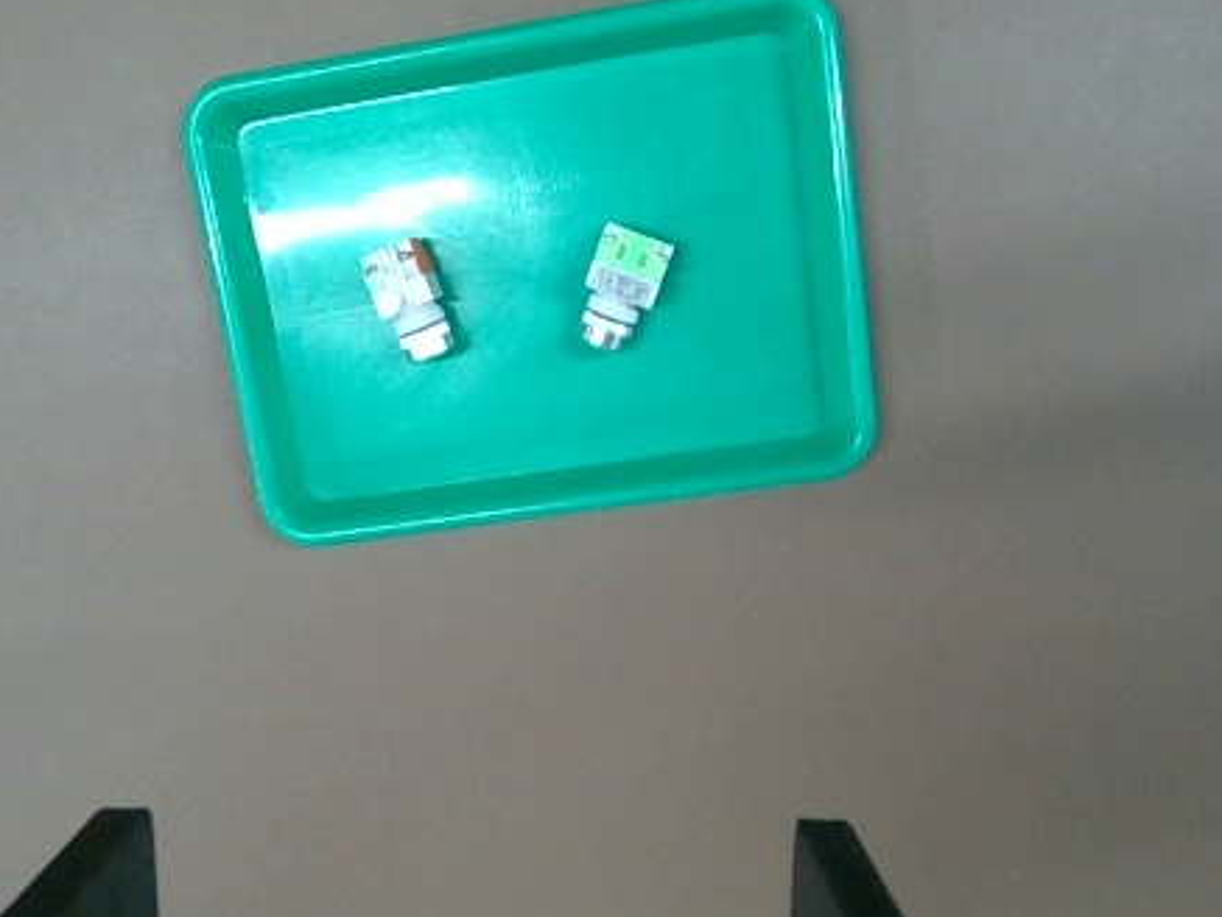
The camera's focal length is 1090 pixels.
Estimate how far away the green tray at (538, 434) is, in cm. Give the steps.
Actual span ~ 34.0 cm
Edges: (224, 331), (860, 219)
Span in pixels = sqrt((860 - 224)**2 + (331 - 219)**2) = 646 px
Depth = focal length * actual span / span in pixels = 1090 * 34.0 / 646 = 57.4 cm
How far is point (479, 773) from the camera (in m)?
0.655
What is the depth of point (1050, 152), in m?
0.560
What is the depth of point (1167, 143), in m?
0.555
